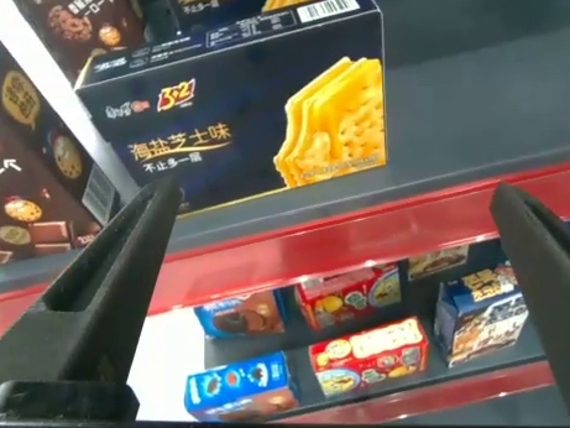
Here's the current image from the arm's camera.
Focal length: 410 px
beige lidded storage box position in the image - No beige lidded storage box visible.
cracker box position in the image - <242, 105>
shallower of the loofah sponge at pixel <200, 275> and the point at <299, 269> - Can't see any loofah sponge.
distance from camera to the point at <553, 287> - 9.1 centimetres.
